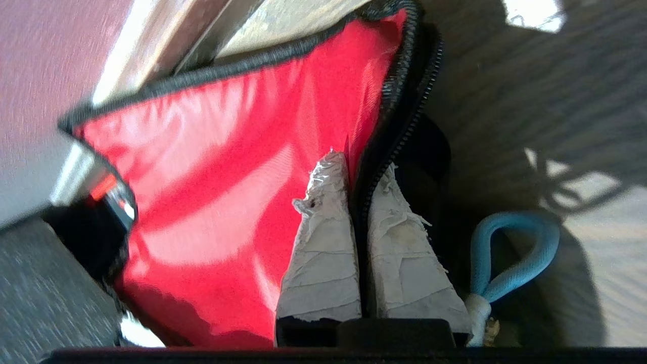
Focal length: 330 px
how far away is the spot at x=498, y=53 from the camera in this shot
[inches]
roughly 6.7 in
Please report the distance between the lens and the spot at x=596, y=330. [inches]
roughly 8.8 in
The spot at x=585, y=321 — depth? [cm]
roughly 22.4 cm
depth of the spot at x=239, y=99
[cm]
roughly 22.3 cm
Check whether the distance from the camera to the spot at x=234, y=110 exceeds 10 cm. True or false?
true
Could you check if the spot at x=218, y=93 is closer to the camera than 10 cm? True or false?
false
